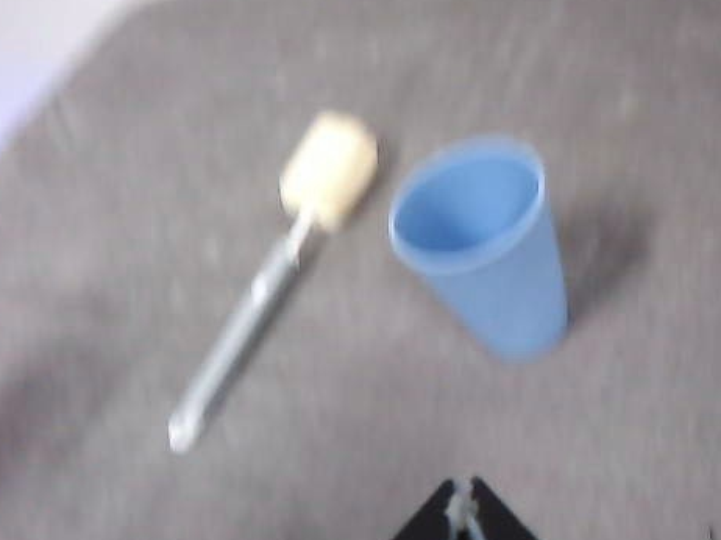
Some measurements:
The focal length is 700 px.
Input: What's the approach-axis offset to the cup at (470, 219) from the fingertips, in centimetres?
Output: 26.8 cm
